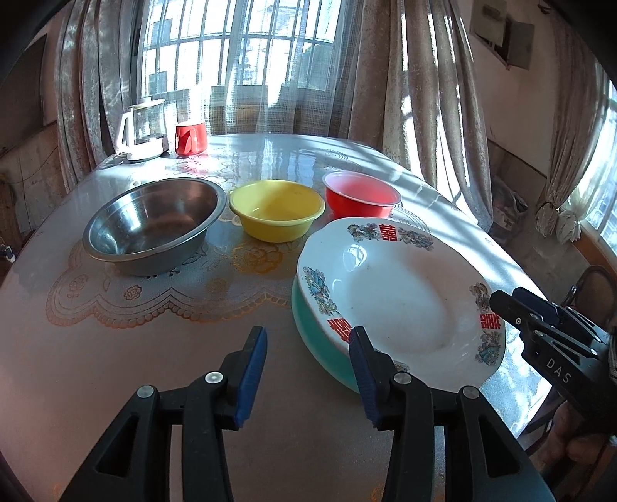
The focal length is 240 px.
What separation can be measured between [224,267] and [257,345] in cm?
15.8

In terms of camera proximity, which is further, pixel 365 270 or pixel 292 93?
pixel 292 93

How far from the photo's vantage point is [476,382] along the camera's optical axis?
4.57 inches

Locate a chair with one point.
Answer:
[594,285]

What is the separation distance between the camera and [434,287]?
22.3cm

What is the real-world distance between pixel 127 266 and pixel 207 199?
12.6 centimetres

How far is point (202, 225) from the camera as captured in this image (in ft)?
0.65

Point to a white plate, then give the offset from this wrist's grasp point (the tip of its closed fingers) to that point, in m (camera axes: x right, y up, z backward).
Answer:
(400, 305), offset (0.086, 0.002, -0.072)

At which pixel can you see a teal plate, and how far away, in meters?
(320, 343), 0.170 meters

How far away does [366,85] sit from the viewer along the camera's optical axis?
2.525 ft

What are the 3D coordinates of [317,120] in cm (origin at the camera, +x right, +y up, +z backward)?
(5.2, 71.1, -97.0)

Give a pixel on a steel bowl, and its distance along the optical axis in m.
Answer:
[154,224], 0.261 m

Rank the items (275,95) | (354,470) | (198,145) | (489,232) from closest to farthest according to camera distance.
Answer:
(354,470), (198,145), (275,95), (489,232)

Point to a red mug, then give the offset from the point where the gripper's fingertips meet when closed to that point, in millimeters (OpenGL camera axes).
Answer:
[191, 139], offset (-283, 353, -337)

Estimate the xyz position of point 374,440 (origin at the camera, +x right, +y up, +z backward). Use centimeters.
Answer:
(4.8, -12.1, -13.0)

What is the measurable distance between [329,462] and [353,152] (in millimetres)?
749

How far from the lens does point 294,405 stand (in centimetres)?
14.7

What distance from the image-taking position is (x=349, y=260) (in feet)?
0.72

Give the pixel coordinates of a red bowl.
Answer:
[360, 193]

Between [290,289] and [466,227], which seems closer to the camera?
[290,289]

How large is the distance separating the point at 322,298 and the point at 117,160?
790 mm

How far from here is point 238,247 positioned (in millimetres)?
264

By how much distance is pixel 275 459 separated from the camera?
4.57 inches
